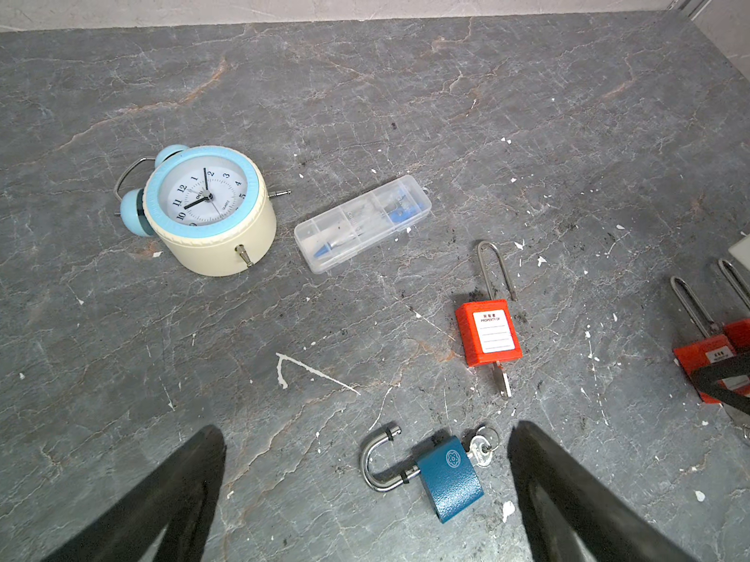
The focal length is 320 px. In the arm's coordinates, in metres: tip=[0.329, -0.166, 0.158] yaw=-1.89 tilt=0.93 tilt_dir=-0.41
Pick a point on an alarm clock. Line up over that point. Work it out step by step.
Alarm clock: pixel (211, 209)
Where the gripper would land: (340, 440)
Gap right in the picture ~ -0.098 m
Gap up in the picture ~ 0.137 m
Picture right, in the arm's axes = (cos(yaw), sin(yaw)) = (cos(-1.89), sin(-1.89)) = (-0.314, -0.949)
Picture up, in the arm's axes = (-sin(yaw), cos(yaw)) = (0.949, -0.314)
Move = gap right * picture right + gap up * picture up = -0.098 * (-0.314, -0.949) + 0.137 * (0.949, -0.314) = (0.161, 0.050) m
Target = tip + move = (0.329, -0.166) + (0.161, 0.050) = (0.490, -0.116) m
Distance to move = sqrt(0.161**2 + 0.050**2) = 0.169 m
Lined up to begin with (within 0.02 m)? 0.169 >= 0.02, so no
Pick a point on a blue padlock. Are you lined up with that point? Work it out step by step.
Blue padlock: pixel (450, 476)
Where the gripper would land: (340, 440)
Gap right in the picture ~ 0.073 m
Gap up in the picture ~ -0.021 m
Picture right, in the arm's axes = (cos(yaw), sin(yaw)) = (cos(-1.89), sin(-1.89)) = (-0.314, -0.949)
Picture up, in the arm's axes = (-sin(yaw), cos(yaw)) = (0.949, -0.314)
Move = gap right * picture right + gap up * picture up = 0.073 * (-0.314, -0.949) + (-0.021) * (0.949, -0.314) = (-0.043, -0.063) m
Target = tip + move = (0.329, -0.166) + (-0.043, -0.063) = (0.286, -0.229) m
Distance to move = sqrt((-0.043)**2 + (-0.063)**2) = 0.076 m
Lined up (within 0.02 m)? 0.076 >= 0.02, so no
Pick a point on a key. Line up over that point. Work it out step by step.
Key: pixel (483, 450)
Where the gripper would land: (340, 440)
Gap right in the picture ~ 0.104 m
Gap up in the picture ~ -0.008 m
Picture right, in the arm's axes = (cos(yaw), sin(yaw)) = (cos(-1.89), sin(-1.89)) = (-0.314, -0.949)
Picture up, in the arm's axes = (-sin(yaw), cos(yaw)) = (0.949, -0.314)
Move = gap right * picture right + gap up * picture up = 0.104 * (-0.314, -0.949) + (-0.008) * (0.949, -0.314) = (-0.040, -0.096) m
Target = tip + move = (0.329, -0.166) + (-0.040, -0.096) = (0.289, -0.262) m
Distance to move = sqrt((-0.040)**2 + (-0.096)**2) = 0.104 m
Lined up to begin with (within 0.02 m)? 0.104 >= 0.02, so no
